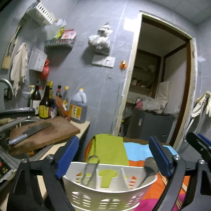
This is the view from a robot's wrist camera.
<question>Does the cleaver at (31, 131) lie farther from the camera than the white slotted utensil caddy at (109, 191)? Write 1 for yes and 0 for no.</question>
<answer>1</answer>
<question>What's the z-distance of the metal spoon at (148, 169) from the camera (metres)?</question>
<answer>Approximately 0.167 m.</answer>
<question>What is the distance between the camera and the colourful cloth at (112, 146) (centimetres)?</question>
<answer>45.9 cm from the camera.</answer>
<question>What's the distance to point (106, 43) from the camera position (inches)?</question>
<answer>That's 25.6 in.</answer>
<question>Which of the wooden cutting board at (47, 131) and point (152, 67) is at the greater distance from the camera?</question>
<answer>Probably point (152, 67).</answer>
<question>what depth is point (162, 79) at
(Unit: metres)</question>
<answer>It's about 1.773 m away.</answer>
